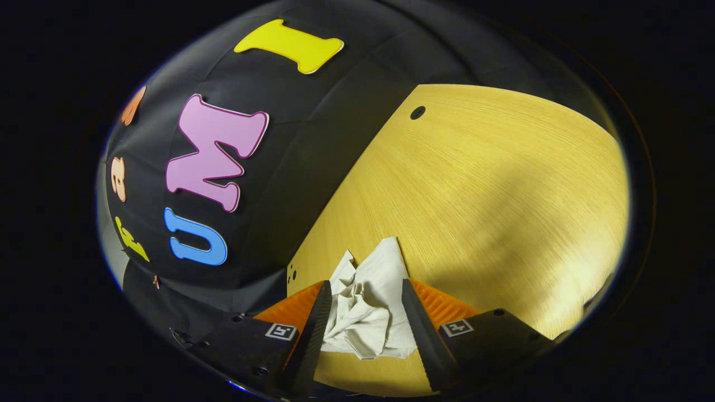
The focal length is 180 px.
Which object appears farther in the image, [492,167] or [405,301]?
[492,167]

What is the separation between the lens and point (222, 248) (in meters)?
0.52

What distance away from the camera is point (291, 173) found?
50.4cm

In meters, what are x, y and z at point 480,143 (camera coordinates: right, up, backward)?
(0.196, 0.112, -0.222)

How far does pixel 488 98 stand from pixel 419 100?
253mm

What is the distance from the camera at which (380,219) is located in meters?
0.38

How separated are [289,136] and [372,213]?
12.64 inches

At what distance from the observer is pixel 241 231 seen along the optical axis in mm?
532

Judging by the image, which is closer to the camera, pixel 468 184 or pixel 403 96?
pixel 468 184

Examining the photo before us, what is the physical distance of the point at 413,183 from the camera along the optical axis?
33.6 cm

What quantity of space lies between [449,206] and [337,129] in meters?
0.40

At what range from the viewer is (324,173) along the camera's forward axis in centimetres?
56.1

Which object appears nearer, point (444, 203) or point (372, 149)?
point (444, 203)

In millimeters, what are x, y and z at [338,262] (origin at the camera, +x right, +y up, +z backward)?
(-53, -170, -450)

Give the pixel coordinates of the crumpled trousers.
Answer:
[366,301]

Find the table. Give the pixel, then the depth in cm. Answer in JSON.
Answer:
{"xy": [475, 184], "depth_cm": 21.6}

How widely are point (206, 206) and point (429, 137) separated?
651 millimetres

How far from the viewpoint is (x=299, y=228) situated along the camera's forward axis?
666 millimetres

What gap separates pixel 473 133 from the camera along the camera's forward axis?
0.24 m
